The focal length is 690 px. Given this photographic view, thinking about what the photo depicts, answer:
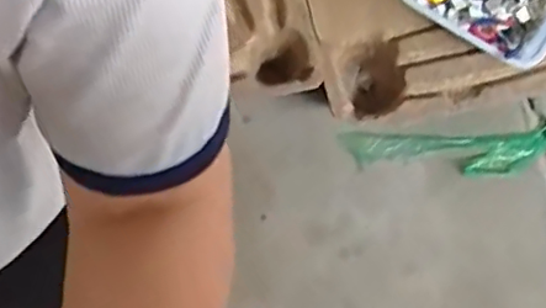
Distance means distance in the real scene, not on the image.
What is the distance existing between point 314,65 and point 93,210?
98.1 cm

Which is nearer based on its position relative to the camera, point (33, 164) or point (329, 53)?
point (33, 164)

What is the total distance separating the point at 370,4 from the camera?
1.435m

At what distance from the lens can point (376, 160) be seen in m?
1.465

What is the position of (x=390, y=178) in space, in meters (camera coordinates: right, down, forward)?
(0.247, 0.051, 1.432)

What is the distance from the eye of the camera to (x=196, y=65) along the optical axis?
0.323 meters

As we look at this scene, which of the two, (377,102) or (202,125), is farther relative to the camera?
(377,102)

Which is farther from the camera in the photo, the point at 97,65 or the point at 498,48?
the point at 498,48

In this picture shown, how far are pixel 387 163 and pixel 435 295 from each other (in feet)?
0.963

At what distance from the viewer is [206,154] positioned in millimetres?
362

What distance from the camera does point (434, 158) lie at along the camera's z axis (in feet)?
4.674

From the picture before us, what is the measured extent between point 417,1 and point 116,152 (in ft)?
3.616

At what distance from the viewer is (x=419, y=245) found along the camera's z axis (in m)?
1.401

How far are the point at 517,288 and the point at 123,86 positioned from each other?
1.219m

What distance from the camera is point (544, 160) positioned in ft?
4.475

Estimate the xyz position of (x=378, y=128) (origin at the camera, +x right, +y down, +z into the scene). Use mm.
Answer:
(220, -53, 1412)

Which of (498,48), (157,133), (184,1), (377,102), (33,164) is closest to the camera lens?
(184,1)

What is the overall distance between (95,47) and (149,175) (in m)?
0.079

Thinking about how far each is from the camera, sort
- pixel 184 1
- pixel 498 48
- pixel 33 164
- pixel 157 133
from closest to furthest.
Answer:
pixel 184 1 < pixel 157 133 < pixel 33 164 < pixel 498 48

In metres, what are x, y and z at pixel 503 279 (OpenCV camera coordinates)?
(0.472, 0.257, 1.357)

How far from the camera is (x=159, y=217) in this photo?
0.369 metres

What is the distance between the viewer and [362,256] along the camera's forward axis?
4.613 feet

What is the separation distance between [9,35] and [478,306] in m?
1.233
